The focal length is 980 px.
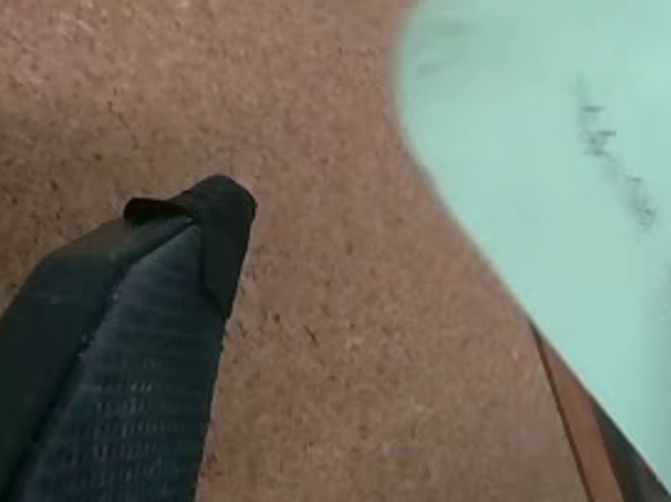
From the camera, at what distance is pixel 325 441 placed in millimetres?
191

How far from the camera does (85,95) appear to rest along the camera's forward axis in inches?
6.82

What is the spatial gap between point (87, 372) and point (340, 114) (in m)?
0.172

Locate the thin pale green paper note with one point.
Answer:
(659, 251)

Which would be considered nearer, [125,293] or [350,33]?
[125,293]

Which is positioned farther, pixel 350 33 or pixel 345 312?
pixel 350 33

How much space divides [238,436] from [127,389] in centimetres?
9.8

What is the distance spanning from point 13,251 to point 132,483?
80mm

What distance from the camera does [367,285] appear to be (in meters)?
0.220

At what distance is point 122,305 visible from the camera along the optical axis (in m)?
0.077

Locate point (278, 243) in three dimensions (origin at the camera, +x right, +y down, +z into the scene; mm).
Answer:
(-11, -2, 201)

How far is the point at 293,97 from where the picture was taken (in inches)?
8.83

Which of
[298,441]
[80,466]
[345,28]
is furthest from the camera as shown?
[345,28]

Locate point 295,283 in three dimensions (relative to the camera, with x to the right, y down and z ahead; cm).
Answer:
(-0.7, 0.6, 20.1)

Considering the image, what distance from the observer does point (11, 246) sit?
0.494 feet

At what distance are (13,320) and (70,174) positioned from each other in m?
0.092

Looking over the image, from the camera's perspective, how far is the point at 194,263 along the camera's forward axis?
0.309 feet

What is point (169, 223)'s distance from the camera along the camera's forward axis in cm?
9.2
